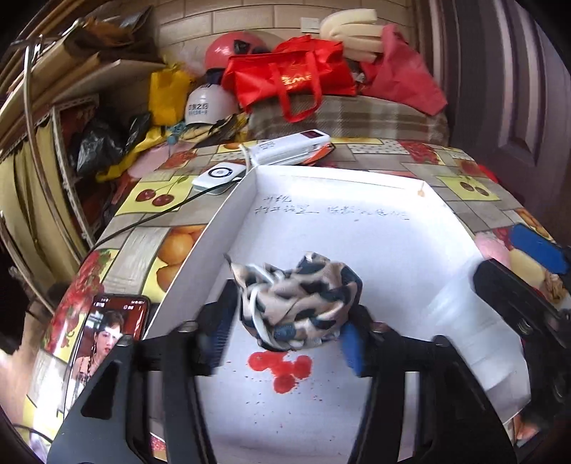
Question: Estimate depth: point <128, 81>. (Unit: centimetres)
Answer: 63cm

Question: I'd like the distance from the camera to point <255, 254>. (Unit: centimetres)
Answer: 21cm

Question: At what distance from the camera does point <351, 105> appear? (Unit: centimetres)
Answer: 59cm

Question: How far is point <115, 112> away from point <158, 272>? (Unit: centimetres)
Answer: 99cm

